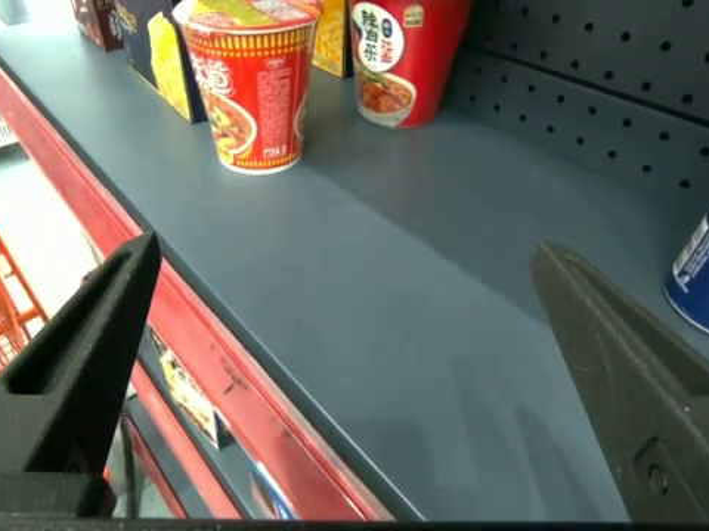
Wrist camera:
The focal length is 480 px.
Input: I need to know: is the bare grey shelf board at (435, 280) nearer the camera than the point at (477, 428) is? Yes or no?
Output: no
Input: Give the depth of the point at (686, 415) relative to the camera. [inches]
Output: Depth: 3.0 in.
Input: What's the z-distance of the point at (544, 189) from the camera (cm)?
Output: About 36.0 cm from the camera.
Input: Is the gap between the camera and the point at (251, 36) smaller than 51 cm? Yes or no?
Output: yes
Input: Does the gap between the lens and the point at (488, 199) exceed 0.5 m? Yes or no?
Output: no
